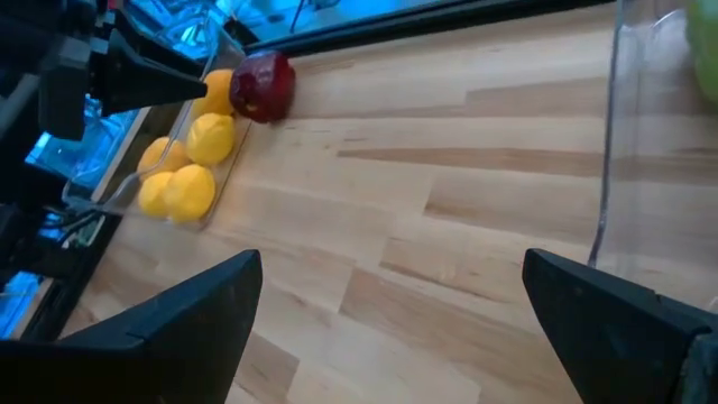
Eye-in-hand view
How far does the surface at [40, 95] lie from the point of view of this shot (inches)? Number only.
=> 8.3
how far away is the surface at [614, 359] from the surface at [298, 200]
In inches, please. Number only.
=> 12.4
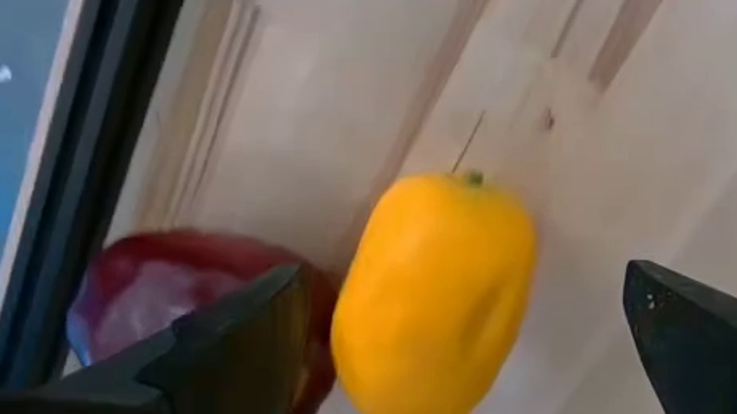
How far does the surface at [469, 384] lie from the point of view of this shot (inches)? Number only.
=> 5.1
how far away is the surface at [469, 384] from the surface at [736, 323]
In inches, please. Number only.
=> 2.8
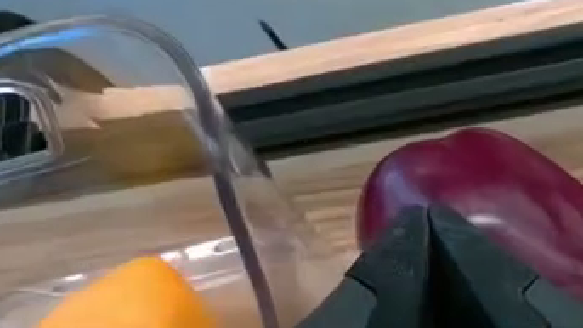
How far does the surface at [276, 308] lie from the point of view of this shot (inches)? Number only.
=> 6.8
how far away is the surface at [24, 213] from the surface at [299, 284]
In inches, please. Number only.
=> 4.7
